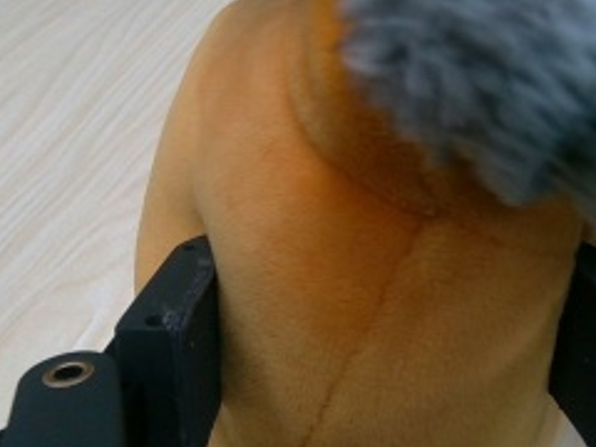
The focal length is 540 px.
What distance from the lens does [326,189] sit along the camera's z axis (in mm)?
71

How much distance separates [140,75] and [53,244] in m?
0.134

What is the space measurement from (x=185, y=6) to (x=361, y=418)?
1.229 ft

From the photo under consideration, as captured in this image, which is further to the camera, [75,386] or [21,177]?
[21,177]

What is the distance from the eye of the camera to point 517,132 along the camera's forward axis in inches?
2.41

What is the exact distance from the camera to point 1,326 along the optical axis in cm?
21.2

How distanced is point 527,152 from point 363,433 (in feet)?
0.144

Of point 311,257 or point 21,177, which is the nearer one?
point 311,257

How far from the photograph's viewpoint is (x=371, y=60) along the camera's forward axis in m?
0.065

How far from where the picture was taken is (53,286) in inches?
8.77

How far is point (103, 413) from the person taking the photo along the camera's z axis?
0.191 feet

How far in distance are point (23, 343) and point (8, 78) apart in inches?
8.13

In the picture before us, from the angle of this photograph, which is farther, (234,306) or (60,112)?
(60,112)

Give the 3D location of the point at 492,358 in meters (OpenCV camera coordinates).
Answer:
(0.027, 0.019, 0.073)

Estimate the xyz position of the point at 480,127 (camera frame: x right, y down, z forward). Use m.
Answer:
(0.022, -0.011, 0.063)

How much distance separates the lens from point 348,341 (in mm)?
74

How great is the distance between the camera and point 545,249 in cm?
7.4
